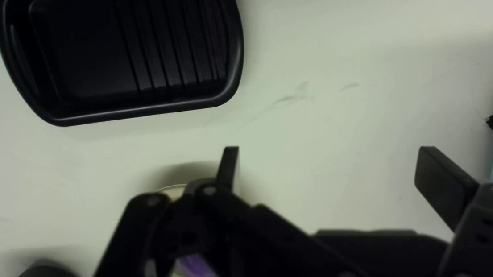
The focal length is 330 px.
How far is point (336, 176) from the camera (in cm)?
38.4
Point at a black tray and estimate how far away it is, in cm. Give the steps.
Location: (82, 44)
Endpoints: (1, 54), (241, 22)
Size in pixels = √((241 - 1)² + (54 - 22)²) = 242 px
Real size ≈ 25.5 cm
Distance from the camera = focal length × real size / size in pixels = 330 × 25.5 / 242 = 34.8 cm
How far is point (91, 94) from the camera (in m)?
0.376
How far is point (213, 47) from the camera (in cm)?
34.5
